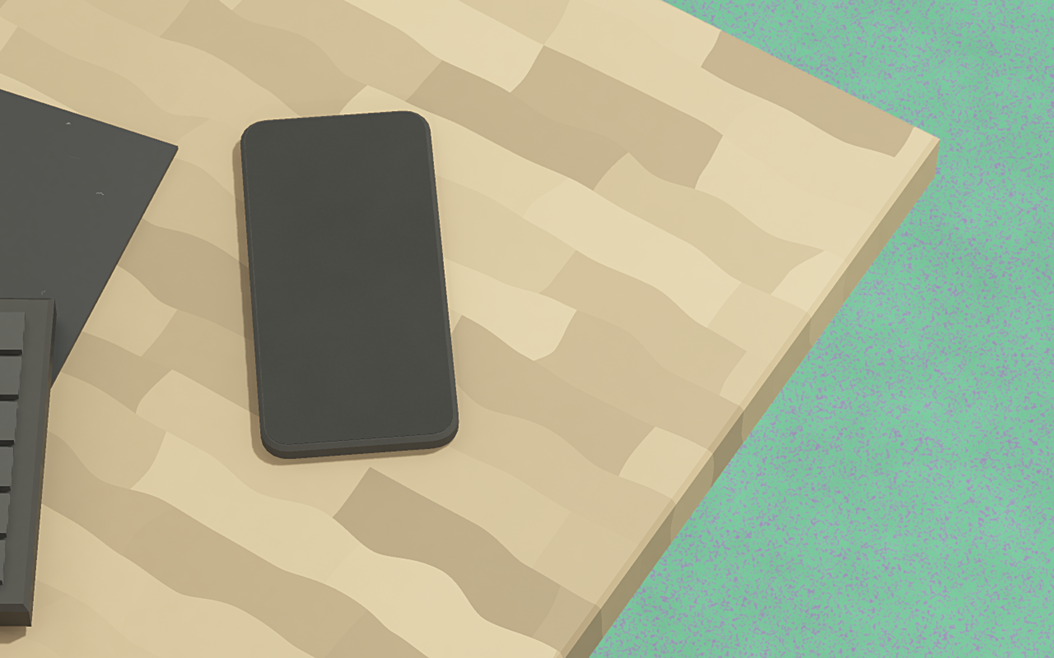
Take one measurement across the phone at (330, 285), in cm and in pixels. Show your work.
Actual size ≈ 7.0 cm
Edges: (251, 291), (444, 277)
Size in the image = sqrt((444 - 251)^2 + (291 - 277)^2) = 194 px
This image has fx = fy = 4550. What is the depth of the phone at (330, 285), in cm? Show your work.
Distance from the camera = focal length * actual size / size in the image = 4550 * 7.0 / 194 = 164.2 cm
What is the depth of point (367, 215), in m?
1.658
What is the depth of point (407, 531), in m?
1.593
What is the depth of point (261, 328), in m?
1.630
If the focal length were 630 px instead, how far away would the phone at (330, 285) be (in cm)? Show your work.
Distance from the camera = focal length * actual size / size in the image = 630 * 7.0 / 194 = 22.7 cm
